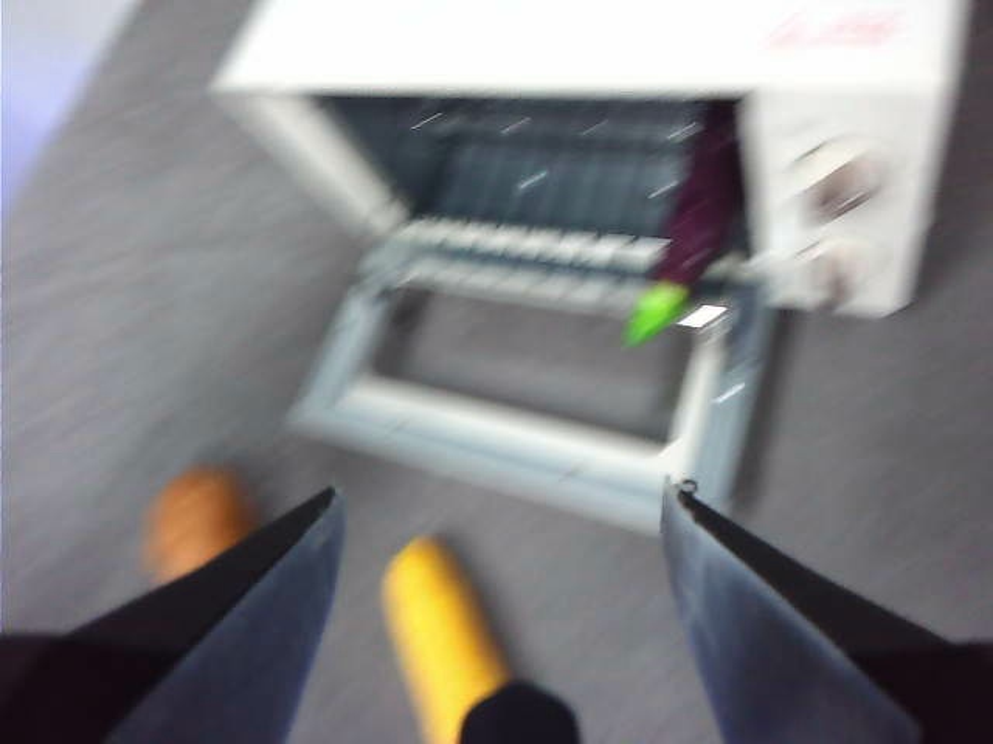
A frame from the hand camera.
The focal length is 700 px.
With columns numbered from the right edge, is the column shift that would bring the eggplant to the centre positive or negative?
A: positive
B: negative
A
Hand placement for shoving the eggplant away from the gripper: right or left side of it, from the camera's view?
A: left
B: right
A
